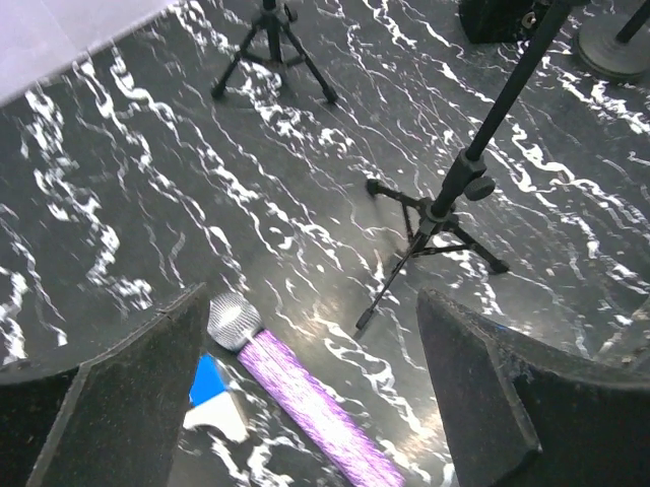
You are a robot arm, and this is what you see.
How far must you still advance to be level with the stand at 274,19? ~40 cm
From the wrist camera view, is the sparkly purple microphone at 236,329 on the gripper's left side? yes
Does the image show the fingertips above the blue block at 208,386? yes
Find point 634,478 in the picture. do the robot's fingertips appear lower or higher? higher
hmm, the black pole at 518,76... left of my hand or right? right
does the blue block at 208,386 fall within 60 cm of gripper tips yes
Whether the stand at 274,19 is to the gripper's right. no
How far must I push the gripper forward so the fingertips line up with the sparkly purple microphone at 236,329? ~10 cm
